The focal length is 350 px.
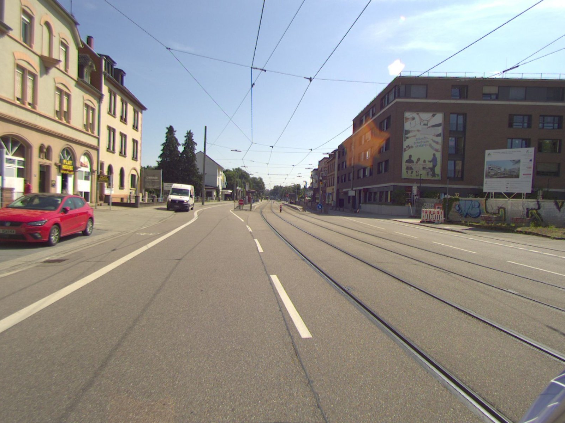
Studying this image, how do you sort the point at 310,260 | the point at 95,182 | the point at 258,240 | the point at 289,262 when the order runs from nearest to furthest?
1. the point at 289,262
2. the point at 310,260
3. the point at 258,240
4. the point at 95,182

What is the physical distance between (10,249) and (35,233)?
772 mm

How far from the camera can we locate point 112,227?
49.8ft

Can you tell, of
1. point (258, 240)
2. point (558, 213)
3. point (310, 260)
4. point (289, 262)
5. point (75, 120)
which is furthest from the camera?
point (75, 120)

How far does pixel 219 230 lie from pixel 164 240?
375cm

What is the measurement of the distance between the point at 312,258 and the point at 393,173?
39.9 metres

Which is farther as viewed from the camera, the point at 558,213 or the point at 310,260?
the point at 558,213

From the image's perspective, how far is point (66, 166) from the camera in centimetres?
2511

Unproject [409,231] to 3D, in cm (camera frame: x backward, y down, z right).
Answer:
(-1882, 101, 679)

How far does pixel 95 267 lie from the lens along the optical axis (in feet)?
23.8

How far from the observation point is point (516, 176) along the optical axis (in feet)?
80.8

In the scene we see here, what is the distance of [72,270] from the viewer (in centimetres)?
680

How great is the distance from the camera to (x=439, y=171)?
45135 mm

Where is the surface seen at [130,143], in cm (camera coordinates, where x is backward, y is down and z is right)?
(-3830, -720, -1671)

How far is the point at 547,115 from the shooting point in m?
44.3

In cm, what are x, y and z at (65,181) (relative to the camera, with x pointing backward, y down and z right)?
(-2777, -235, -1729)

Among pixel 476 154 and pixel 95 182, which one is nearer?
pixel 95 182

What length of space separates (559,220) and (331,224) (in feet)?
51.6

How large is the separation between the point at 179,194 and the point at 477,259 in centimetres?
2762

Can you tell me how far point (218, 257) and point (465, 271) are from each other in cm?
566

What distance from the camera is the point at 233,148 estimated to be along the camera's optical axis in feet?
182

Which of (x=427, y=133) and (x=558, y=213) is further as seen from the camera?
(x=427, y=133)

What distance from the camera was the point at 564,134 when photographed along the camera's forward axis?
144ft
